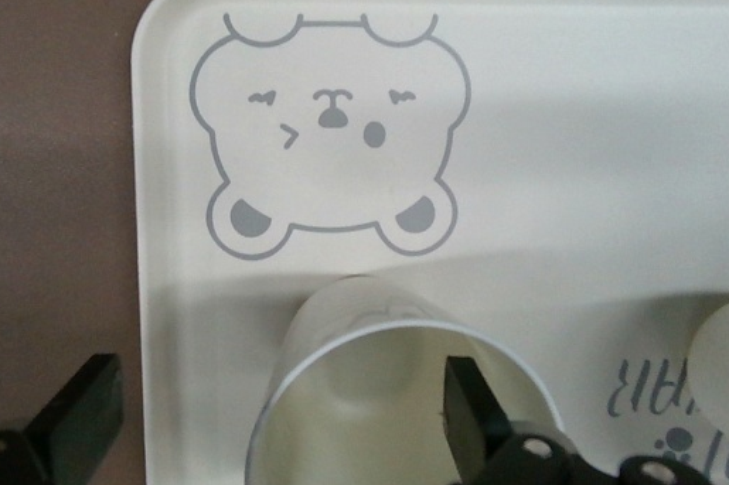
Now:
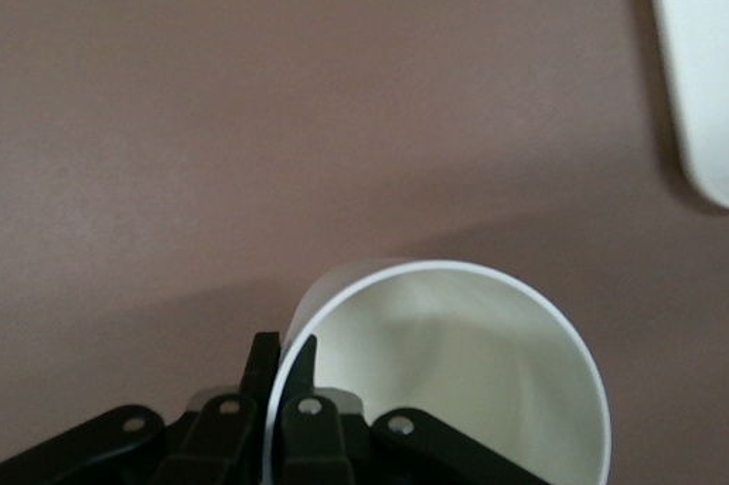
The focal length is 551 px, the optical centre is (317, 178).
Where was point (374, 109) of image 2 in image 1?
out of view
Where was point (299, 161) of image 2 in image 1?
out of view
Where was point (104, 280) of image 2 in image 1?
out of view
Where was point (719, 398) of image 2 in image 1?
out of view
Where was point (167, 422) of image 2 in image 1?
on the gripper
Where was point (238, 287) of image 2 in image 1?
out of view
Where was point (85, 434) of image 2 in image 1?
on the gripper
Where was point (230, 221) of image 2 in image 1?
out of view
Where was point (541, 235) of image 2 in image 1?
out of view
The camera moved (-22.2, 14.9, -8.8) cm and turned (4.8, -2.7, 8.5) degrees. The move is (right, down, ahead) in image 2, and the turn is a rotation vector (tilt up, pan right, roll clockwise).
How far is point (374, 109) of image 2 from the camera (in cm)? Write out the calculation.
Same point in image 1: out of view, so can't triangulate
Estimated depth ~ 28.9 cm
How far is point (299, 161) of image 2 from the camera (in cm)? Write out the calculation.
Same point in image 1: out of view, so can't triangulate
Estimated depth ~ 28.8 cm
